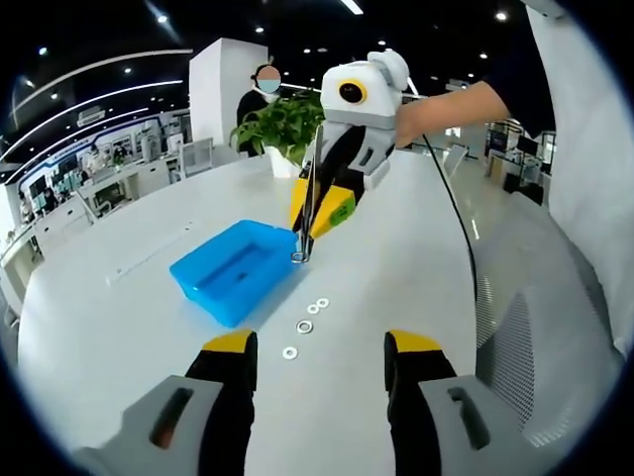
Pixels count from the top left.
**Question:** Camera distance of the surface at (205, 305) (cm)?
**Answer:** Approx. 22.0 cm

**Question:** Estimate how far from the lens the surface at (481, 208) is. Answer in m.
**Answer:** Approx. 2.573 m

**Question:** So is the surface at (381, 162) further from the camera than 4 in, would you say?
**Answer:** Yep

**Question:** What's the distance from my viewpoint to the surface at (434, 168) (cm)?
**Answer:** Approx. 104.7 cm

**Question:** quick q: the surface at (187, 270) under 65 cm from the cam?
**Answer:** Yep

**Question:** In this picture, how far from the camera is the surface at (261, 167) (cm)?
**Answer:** Approx. 99.5 cm

